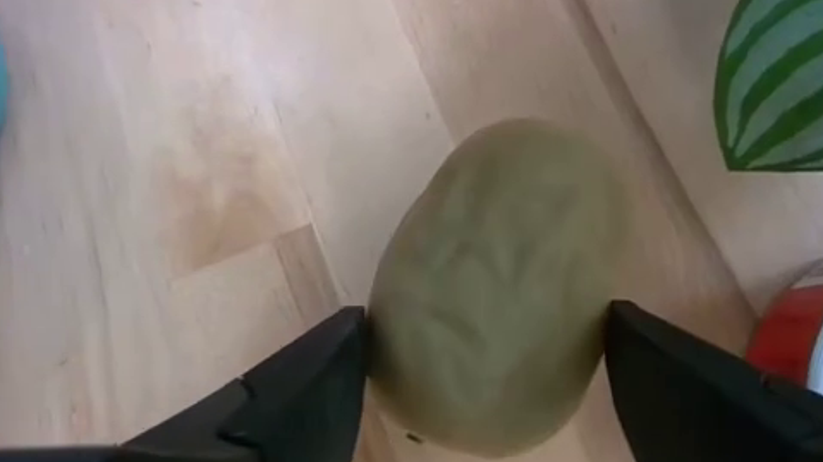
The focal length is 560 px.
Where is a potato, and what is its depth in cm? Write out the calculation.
Location: (499, 270)
Endpoints: (459, 448), (531, 121)
Size in pixels = √((531 − 459)² + (448 − 121)²) = 335 px
Real size ≈ 6.5 cm
Depth = focal length × real size / size in pixels = 560 × 6.5 / 335 = 10.9 cm
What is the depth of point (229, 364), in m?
0.15
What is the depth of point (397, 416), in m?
0.11
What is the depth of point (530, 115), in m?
0.15
